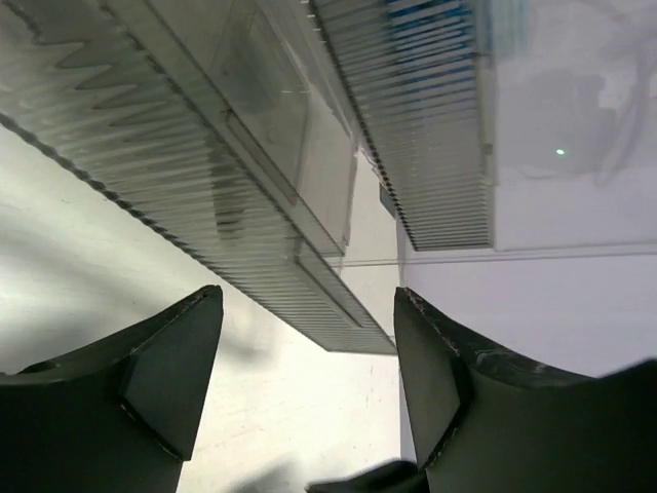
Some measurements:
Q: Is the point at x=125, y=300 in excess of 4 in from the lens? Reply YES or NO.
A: YES
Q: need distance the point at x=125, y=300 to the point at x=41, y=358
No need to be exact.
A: approx 4 cm
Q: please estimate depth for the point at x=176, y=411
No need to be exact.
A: The point at x=176, y=411 sits about 10 cm away.
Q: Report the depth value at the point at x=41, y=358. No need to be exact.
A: Roughly 15 cm.
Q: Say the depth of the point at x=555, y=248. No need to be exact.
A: Maybe 67 cm.
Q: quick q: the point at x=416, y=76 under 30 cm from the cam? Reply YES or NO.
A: YES
